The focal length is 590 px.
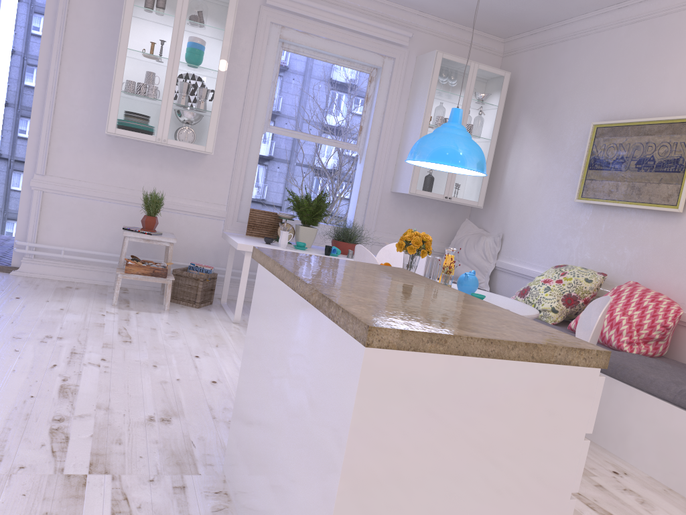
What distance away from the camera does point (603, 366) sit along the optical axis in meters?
1.45

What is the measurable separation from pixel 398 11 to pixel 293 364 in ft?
15.6

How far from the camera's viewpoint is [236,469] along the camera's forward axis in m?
2.06

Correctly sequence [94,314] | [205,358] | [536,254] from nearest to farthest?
[205,358] → [94,314] → [536,254]

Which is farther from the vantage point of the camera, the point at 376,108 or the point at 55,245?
the point at 376,108

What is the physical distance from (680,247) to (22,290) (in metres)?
4.57

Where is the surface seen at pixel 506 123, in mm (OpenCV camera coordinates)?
(1602, -1307, 5811)

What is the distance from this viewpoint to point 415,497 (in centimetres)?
132

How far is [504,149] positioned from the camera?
5.79 metres

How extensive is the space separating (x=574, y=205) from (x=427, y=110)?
5.10 ft

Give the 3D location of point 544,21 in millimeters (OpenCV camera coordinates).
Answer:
(1775, -2076, 5237)

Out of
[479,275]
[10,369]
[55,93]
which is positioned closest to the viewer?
[10,369]

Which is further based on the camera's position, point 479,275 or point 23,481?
point 479,275

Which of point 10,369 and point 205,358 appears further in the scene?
point 205,358

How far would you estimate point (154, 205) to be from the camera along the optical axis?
15.0ft

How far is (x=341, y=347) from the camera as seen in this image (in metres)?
1.33

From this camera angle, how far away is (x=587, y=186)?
181 inches

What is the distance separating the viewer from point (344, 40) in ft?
17.9

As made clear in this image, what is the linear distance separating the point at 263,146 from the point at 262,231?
12.6ft

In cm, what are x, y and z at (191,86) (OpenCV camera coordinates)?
(-119, -135, 468)

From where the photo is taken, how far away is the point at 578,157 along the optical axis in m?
4.83

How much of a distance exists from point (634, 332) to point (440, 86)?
9.36 feet

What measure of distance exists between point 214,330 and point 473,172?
2.14m
